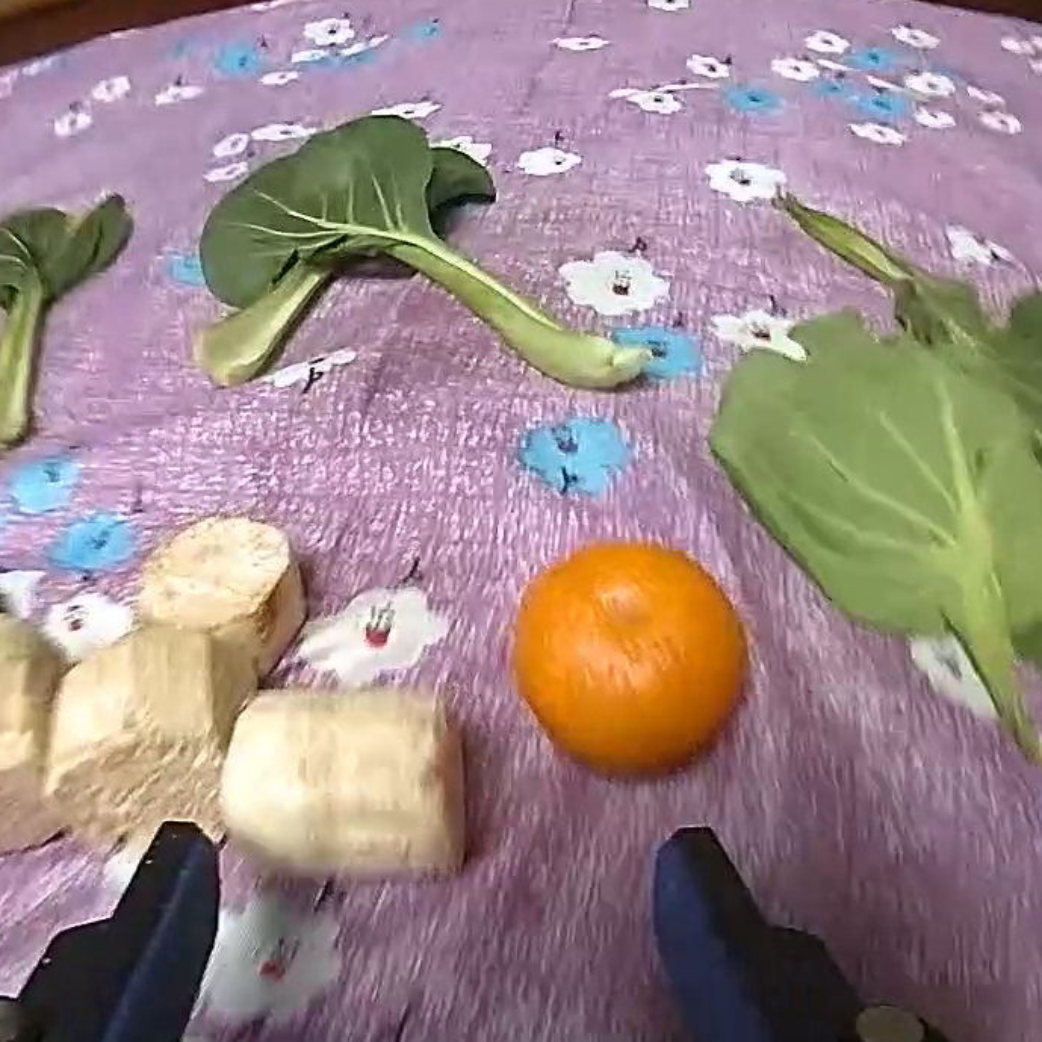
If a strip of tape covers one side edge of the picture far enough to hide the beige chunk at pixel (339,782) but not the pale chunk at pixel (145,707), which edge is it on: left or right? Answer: right
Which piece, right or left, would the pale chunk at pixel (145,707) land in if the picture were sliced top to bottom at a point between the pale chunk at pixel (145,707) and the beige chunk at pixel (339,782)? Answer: left
